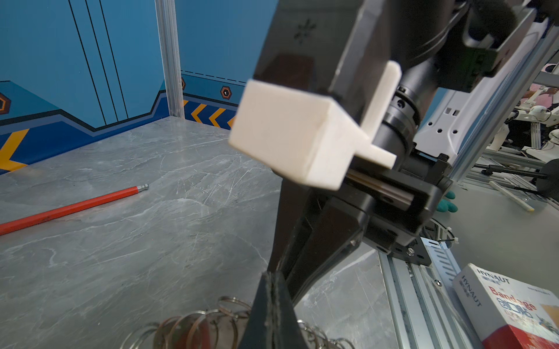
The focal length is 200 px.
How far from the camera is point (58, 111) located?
18.25 inches

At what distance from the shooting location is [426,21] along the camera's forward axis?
9.9 cm

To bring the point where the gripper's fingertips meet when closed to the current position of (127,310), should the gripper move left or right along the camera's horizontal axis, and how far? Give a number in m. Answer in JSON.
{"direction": "left", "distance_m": 0.162}

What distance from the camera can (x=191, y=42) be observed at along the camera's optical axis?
0.687 metres

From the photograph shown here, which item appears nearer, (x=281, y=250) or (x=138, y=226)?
(x=281, y=250)

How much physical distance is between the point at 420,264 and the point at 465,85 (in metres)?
0.295

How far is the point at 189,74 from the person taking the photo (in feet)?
2.428

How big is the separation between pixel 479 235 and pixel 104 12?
101.0 centimetres

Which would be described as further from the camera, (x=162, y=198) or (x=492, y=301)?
(x=162, y=198)

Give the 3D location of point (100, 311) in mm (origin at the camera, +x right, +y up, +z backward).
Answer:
(-190, -147, -217)

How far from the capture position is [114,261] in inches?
10.44

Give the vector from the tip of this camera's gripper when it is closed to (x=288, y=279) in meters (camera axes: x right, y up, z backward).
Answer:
(0.011, -0.013, -0.029)

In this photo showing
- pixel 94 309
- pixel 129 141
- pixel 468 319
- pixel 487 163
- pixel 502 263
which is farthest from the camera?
pixel 487 163

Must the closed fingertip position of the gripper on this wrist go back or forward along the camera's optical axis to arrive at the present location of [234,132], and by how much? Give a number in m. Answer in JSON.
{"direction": "back", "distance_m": 0.026}

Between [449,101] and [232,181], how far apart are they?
42.1 centimetres

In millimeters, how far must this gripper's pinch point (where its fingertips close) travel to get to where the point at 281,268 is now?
31

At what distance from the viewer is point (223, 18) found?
0.628m

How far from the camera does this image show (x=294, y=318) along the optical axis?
0.066 meters

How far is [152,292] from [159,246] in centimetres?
6.7

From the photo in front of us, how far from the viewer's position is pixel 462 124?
0.993 feet

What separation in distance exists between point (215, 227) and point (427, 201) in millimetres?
304

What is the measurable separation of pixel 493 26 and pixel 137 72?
0.792 meters

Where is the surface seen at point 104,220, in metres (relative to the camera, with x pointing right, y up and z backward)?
(-0.270, -0.076, -0.316)

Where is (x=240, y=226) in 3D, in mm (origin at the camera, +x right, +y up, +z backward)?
(-56, -92, -343)

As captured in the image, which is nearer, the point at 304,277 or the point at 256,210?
the point at 304,277

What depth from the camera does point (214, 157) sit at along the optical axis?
1.746 feet

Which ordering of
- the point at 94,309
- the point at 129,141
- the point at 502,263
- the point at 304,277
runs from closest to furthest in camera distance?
1. the point at 304,277
2. the point at 94,309
3. the point at 502,263
4. the point at 129,141
